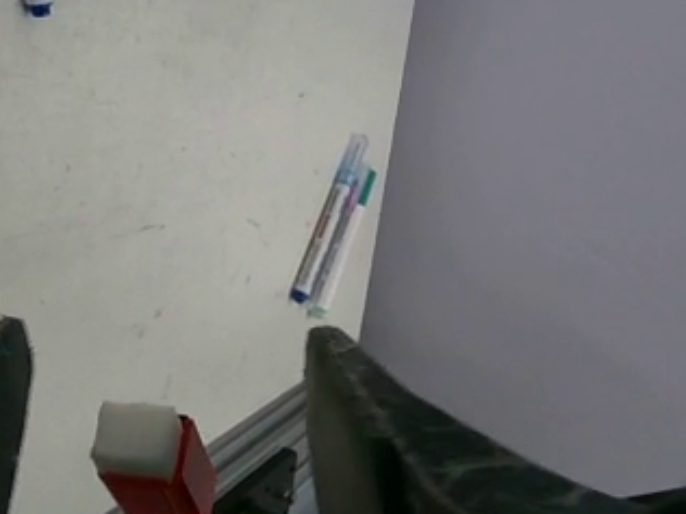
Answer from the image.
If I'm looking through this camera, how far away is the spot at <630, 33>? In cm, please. Roughly 70.8cm.
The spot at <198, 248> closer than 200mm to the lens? No.
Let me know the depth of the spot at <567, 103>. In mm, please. Roughly 734mm.
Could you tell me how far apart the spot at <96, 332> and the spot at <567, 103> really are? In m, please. Roughly 0.479m.
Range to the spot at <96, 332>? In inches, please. Roughly 15.5in.
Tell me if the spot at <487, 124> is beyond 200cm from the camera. No.
